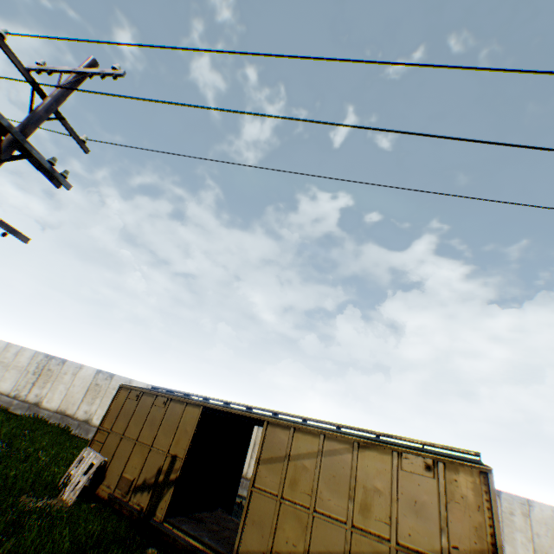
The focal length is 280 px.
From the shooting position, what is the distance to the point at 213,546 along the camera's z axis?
22.3ft

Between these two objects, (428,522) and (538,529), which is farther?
(538,529)

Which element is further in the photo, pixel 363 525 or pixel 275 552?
pixel 275 552

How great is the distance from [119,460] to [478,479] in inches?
420

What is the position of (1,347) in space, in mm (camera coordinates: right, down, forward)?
(-19098, 4887, 19188)

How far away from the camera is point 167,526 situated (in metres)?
7.55

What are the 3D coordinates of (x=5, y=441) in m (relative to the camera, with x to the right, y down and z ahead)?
(-12.05, 7.29, 12.30)

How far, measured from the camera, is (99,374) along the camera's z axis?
1777cm

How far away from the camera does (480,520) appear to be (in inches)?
196

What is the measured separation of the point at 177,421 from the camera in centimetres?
940

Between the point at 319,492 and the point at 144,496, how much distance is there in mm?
5706

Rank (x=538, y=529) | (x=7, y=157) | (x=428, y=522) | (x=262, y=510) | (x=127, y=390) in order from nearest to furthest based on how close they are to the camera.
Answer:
(x=7, y=157), (x=428, y=522), (x=262, y=510), (x=127, y=390), (x=538, y=529)

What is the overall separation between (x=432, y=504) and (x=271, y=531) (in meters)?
3.59

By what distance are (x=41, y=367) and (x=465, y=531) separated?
75.9ft

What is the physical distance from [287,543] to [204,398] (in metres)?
6.19

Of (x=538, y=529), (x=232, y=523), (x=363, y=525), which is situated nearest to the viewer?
(x=363, y=525)

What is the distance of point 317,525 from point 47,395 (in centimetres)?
1919

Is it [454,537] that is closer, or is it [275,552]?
[454,537]

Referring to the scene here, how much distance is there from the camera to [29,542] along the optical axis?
19.2 ft

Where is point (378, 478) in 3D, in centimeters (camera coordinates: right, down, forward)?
(221, 437, 601)

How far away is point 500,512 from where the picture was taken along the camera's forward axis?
13.2 metres

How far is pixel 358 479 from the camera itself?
617 centimetres

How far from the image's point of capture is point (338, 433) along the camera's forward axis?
22.4 feet
